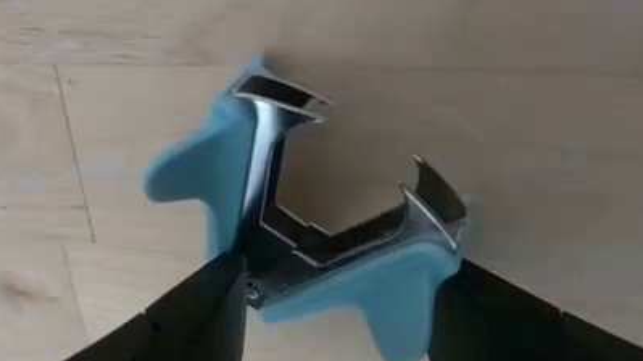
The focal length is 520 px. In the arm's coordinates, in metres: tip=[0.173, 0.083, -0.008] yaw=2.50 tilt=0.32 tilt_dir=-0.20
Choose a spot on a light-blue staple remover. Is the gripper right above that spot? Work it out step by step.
Light-blue staple remover: pixel (310, 229)
Going straight down, the gripper lands at: (328, 265)
Error right in the image ≈ -0.004 m
Error up in the image ≈ 0.010 m
Image right, in the arm's axes = (cos(yaw), sin(yaw)) = (cos(2.50), sin(2.50)) = (-0.801, 0.598)
Image up, in the arm's axes = (-sin(yaw), cos(yaw)) = (-0.598, -0.801)
Move = error right * image right + error up * image up = -0.004 * (-0.801, 0.598) + 0.010 * (-0.598, -0.801) = (-0.003, -0.010) m
Target = tip + move = (0.173, 0.083) + (-0.003, -0.010) = (0.170, 0.073) m
Length of the move = sqrt((-0.003)^2 + (-0.010)^2) = 0.010 m
Lined up (within 0.02 m)? 0.010 < 0.02, so yes
